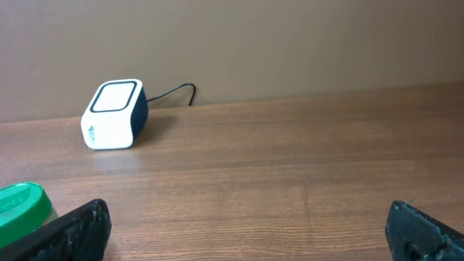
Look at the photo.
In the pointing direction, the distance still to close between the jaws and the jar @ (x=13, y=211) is 12.0cm.
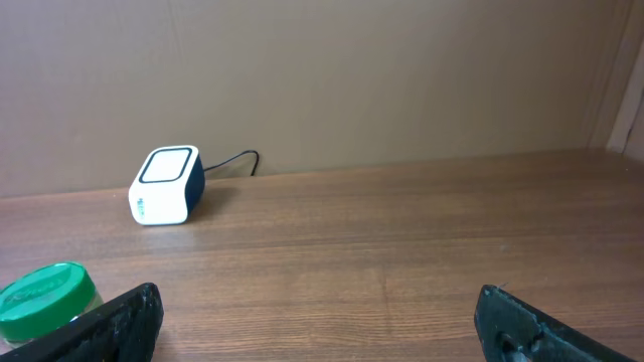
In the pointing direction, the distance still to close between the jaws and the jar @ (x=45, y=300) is 11.5cm.
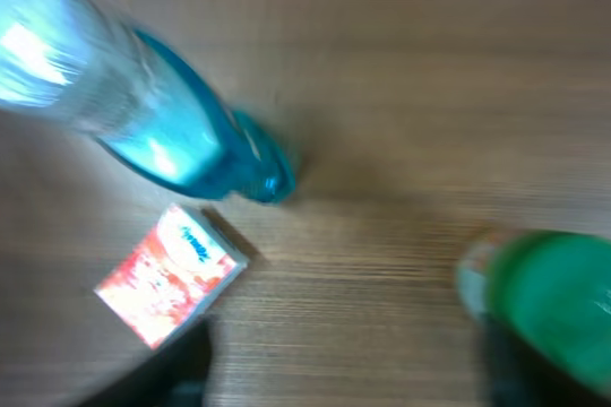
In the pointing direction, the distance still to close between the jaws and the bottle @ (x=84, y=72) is 1.7cm.
